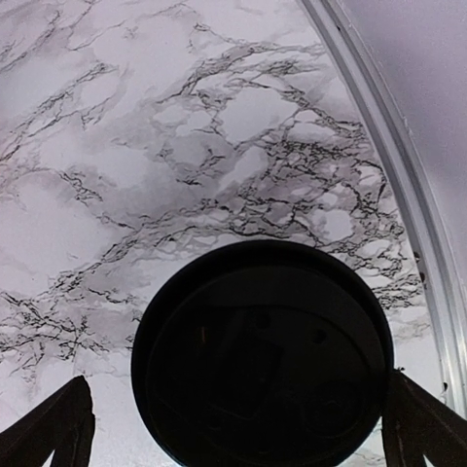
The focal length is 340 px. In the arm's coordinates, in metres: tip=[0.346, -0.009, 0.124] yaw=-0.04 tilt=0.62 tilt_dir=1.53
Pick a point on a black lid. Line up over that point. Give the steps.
Black lid: at (261, 360)
Spot straight below the gripper: (237, 400)
Offset right in the image ≈ 0.006 m
Offset up in the image ≈ 0.014 m
Image right, in the arm's axes = (cos(yaw), sin(yaw)) = (cos(-0.04), sin(-0.04)) = (0.999, -0.040)
Image up, in the arm's axes = (-sin(yaw), cos(yaw)) = (0.040, 0.999)
Move = offset right × image right + offset up × image up = 0.006 × (0.999, -0.040) + 0.014 × (0.040, 0.999) = (0.007, 0.014) m
New position = tip + move = (0.346, -0.009) + (0.007, 0.014) = (0.353, 0.005) m
Length of the move = √(0.007² + 0.014²) = 0.016 m
Lined up before moving (within 0.02 m)? 0.016 < 0.02, so yes
